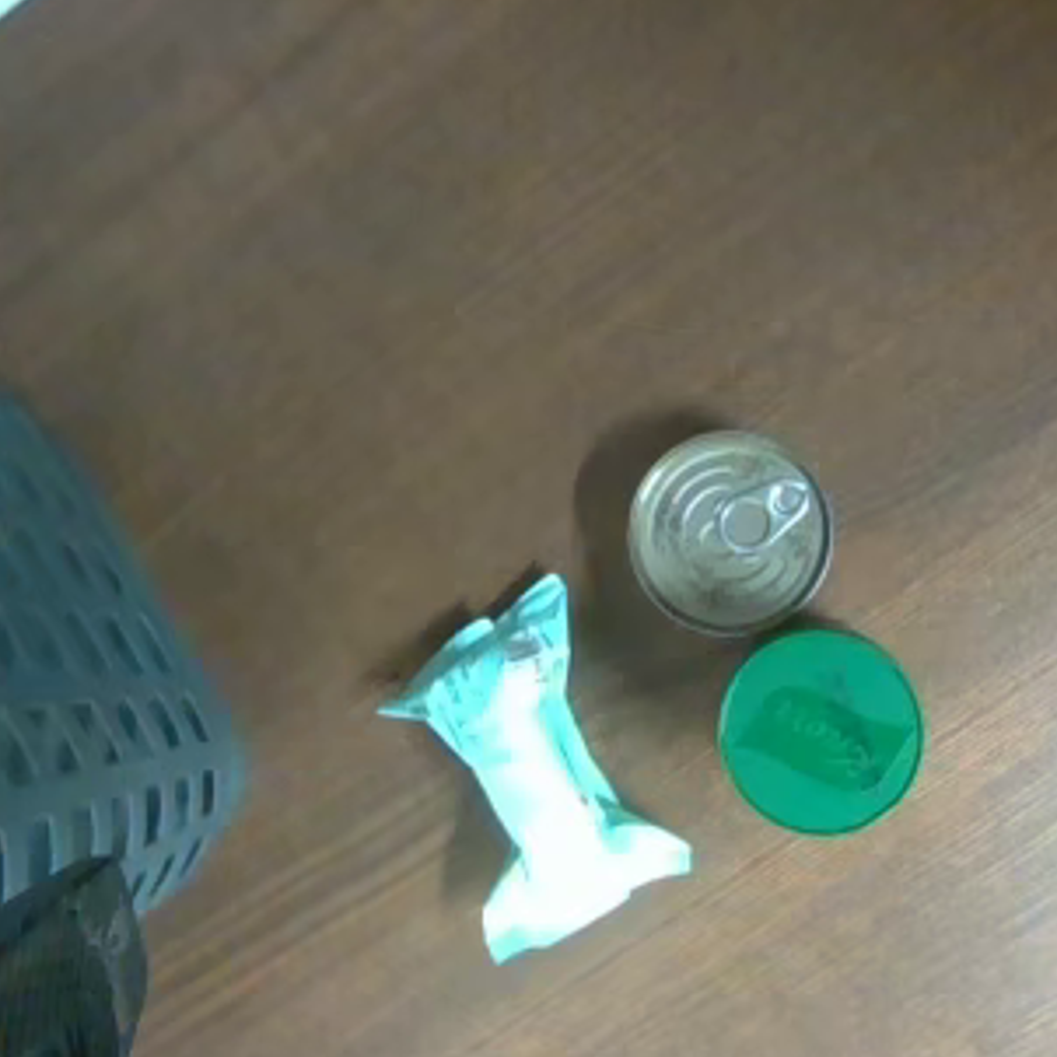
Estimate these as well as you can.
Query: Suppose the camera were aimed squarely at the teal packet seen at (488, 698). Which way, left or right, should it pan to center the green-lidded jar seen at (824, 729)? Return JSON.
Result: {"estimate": "right"}
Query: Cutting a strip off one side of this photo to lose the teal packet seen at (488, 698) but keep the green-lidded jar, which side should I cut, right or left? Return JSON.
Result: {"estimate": "left"}
